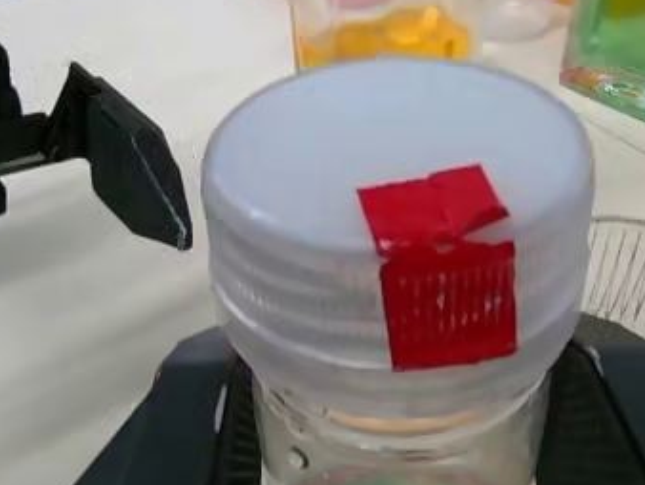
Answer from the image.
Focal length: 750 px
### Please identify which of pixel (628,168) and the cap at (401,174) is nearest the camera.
The cap at (401,174).

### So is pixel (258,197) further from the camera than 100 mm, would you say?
Nope.

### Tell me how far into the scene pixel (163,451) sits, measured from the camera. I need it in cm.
Around 6.5 cm.

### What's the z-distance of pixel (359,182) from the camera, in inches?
Around 2.6 in.

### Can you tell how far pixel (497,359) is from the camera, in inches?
Around 2.6 in.

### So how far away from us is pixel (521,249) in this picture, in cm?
Around 6.1 cm.

